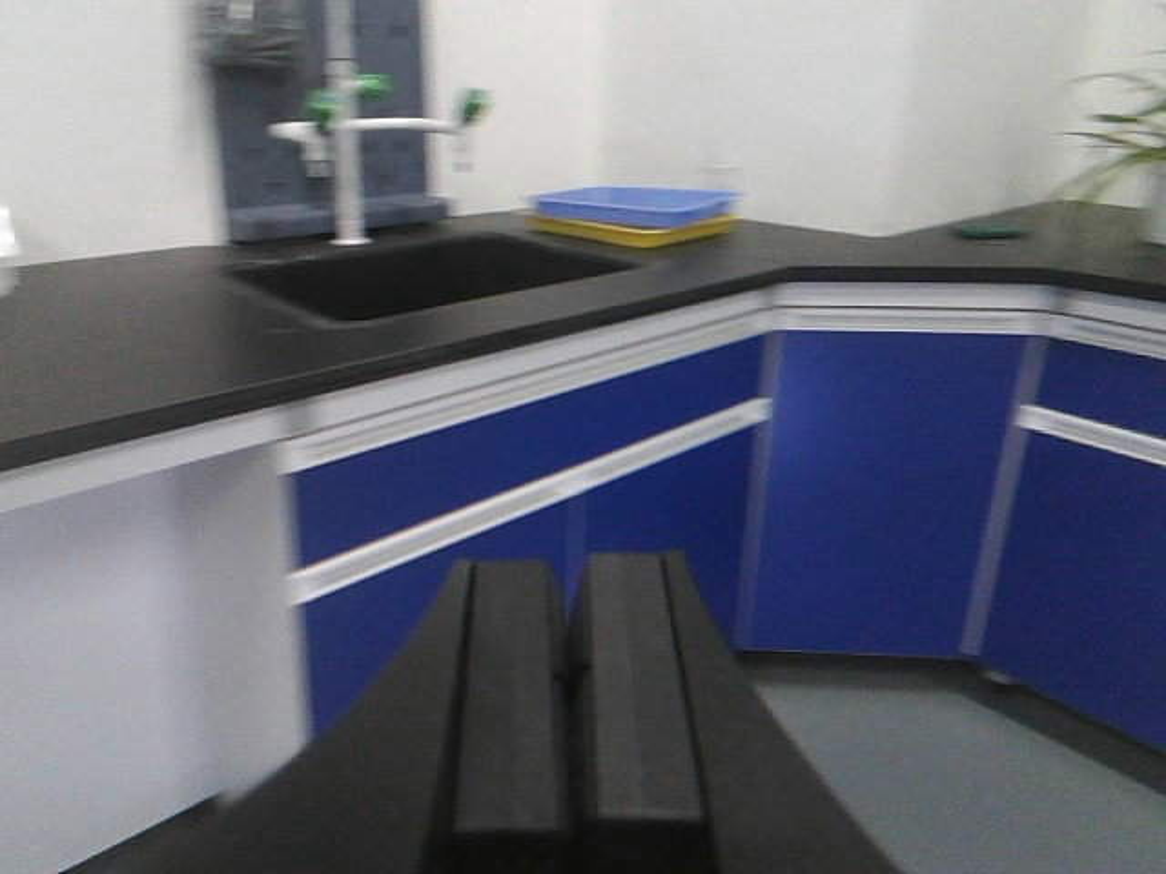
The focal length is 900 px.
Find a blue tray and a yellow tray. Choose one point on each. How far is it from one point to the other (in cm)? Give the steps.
Blue tray: pixel (705, 204), depth ≈ 145.8 cm
Yellow tray: pixel (645, 237), depth ≈ 142.8 cm
Difference in the image plane ≈ 11.6 cm
Depth difference = 145.8 - 142.8 = 3.0 cm
Distance = √(difference in the image plane² + depth difference²) = √(11.6² + 3.0²) = 12.0 cm
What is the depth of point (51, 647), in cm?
113.5
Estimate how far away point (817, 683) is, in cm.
158.0
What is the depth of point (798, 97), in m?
1.57
